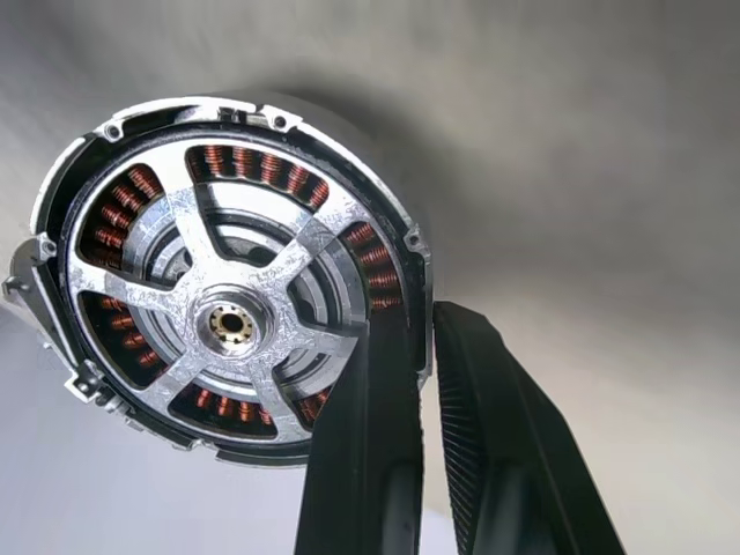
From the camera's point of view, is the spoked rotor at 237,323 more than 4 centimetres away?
Yep.
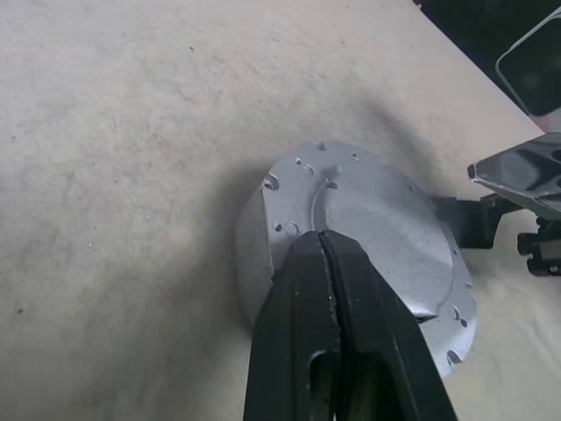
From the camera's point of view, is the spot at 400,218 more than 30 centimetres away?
Nope.
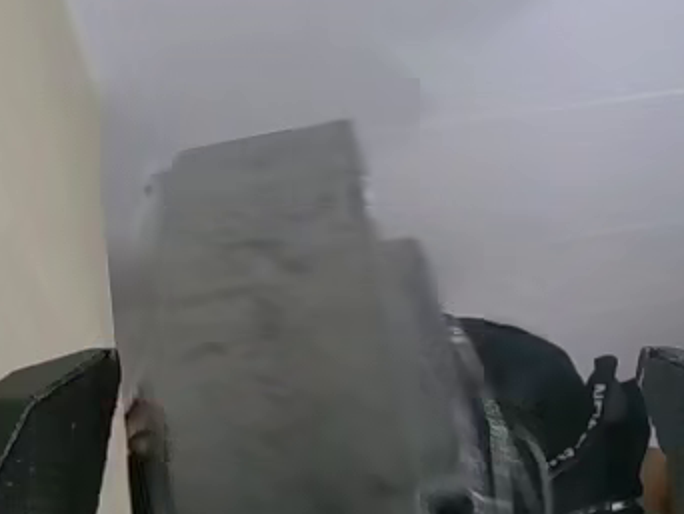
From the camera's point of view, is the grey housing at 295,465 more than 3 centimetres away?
Yep.
